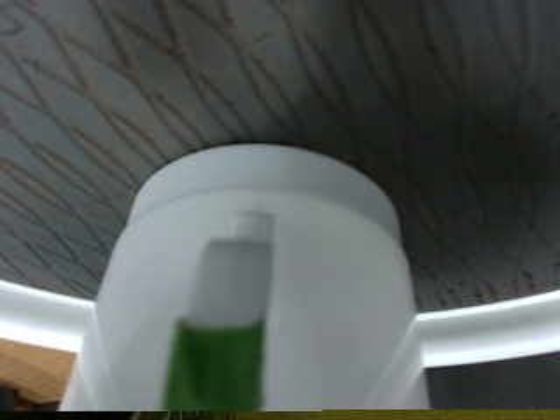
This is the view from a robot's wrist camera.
- Depth to the surface at 216,62, please. Answer in m. Just the number.
= 0.091
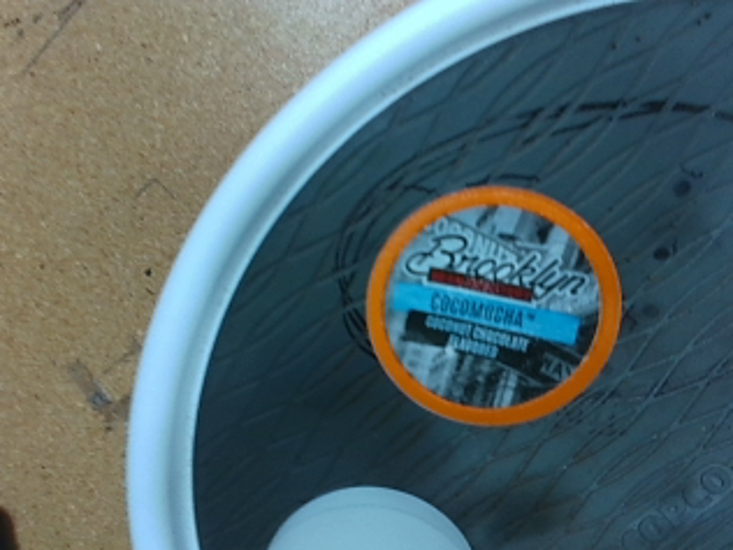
- Depth to the surface at 511,158, please. Answer in m. Just the number.
= 0.178
